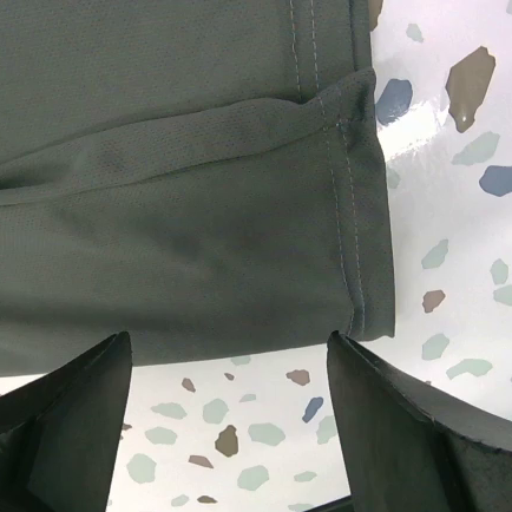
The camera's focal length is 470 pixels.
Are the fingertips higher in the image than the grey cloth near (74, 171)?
No.
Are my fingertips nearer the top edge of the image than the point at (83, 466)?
Yes.
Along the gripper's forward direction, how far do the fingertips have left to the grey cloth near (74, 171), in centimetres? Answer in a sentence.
Depth-wise, along the approach, the grey cloth near (74, 171) lies in front of the fingers by 6.2cm.
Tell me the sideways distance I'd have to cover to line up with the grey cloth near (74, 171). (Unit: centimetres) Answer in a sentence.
With respect to the gripper tips, the lateral displacement of the grey cloth near (74, 171) is 5.7cm left.
